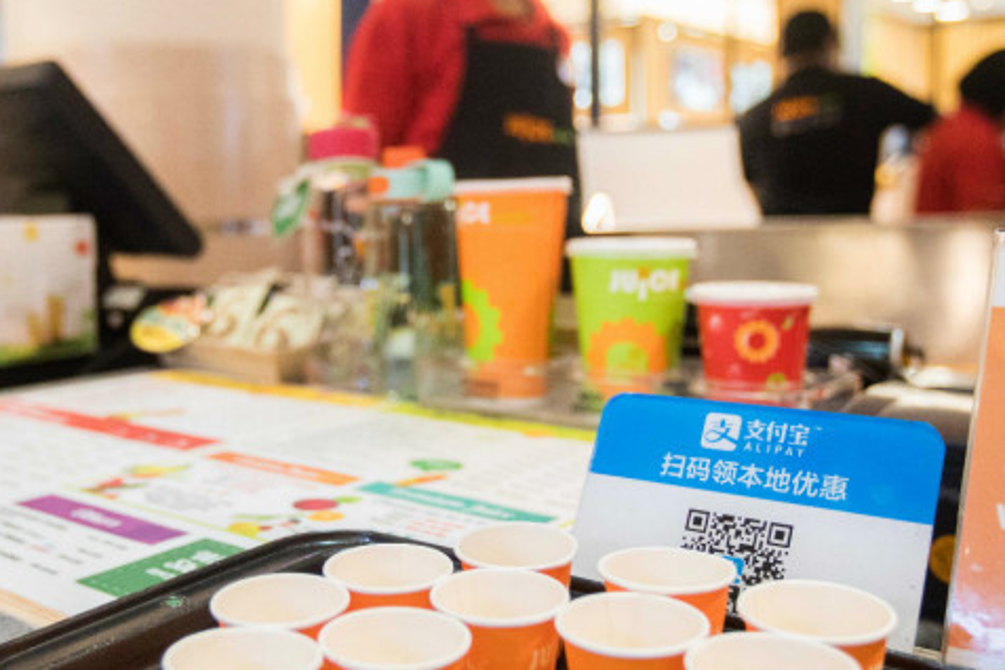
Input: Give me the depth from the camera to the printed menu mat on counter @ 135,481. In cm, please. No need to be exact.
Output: Approximately 71 cm.
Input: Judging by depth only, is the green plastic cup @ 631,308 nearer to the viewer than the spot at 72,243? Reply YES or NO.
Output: YES
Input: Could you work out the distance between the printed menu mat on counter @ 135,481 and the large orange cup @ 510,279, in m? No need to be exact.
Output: About 0.31 m apart.
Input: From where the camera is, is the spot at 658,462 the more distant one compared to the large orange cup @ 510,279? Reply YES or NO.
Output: NO
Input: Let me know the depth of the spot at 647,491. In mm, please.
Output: It's about 553 mm away.
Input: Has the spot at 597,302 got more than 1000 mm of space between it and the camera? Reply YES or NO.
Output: NO
